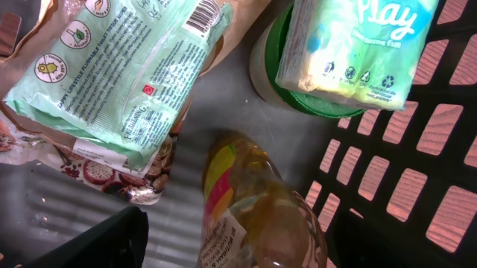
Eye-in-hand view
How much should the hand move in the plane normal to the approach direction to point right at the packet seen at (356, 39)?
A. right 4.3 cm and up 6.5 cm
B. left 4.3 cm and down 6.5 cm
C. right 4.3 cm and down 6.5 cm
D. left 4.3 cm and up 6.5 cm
A.
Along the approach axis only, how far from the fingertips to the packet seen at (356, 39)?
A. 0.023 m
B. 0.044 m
A.
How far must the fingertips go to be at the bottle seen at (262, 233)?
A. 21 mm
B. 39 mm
A.
